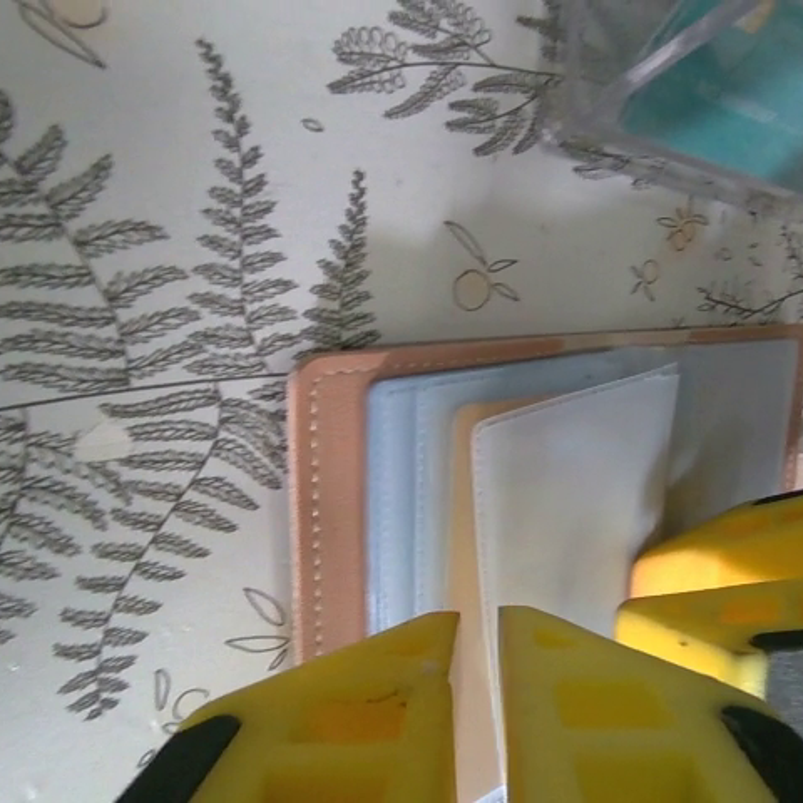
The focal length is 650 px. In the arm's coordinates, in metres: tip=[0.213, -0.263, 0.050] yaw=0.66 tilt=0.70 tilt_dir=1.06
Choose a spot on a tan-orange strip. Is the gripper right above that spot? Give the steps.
Tan-orange strip: pixel (460, 502)
Spot straight below the gripper: (371, 565)
Offset right in the picture ≈ 0.019 m
Offset up in the picture ≈ 0.008 m
Picture right, in the arm's axes = (cos(yaw), sin(yaw)) = (cos(0.66), sin(0.66)) = (0.790, 0.613)
Picture up, in the arm's axes = (-sin(yaw), cos(yaw)) = (-0.613, 0.790)
Move = offset right * picture right + offset up * picture up = 0.019 * (0.790, 0.613) + 0.008 * (-0.613, 0.790) = (0.010, 0.018) m
Goal = tip + move = (0.213, -0.263) + (0.010, 0.018) = (0.223, -0.245) m
Length of the move = sqrt(0.010^2 + 0.018^2) = 0.021 m
Lined up (within 0.02 m)? 0.021 >= 0.02, so no
